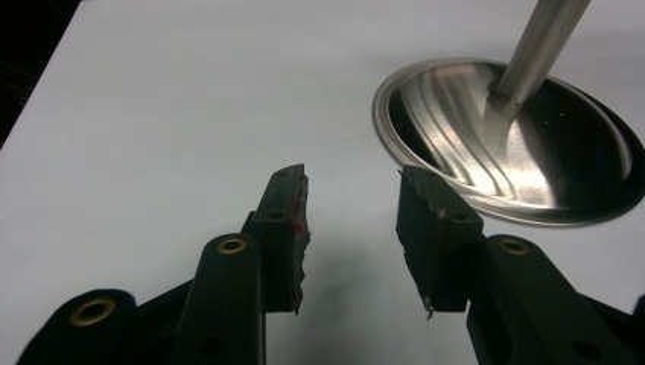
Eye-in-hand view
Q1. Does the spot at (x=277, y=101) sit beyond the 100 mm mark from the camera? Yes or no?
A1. yes

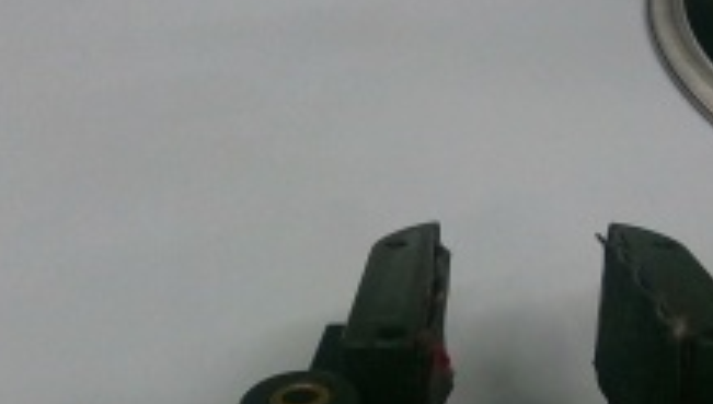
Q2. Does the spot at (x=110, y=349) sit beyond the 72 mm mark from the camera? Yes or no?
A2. yes

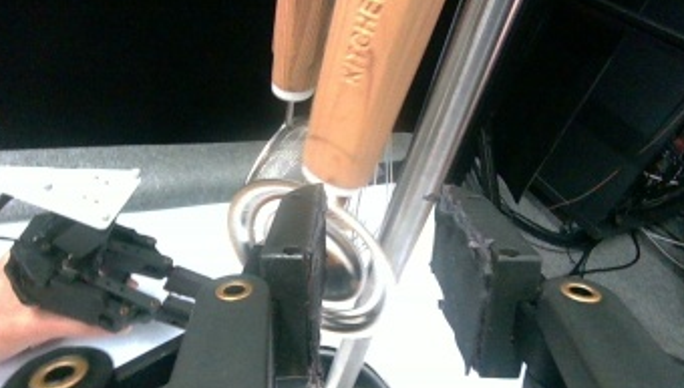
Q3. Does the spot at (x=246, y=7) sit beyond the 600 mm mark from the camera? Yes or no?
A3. yes

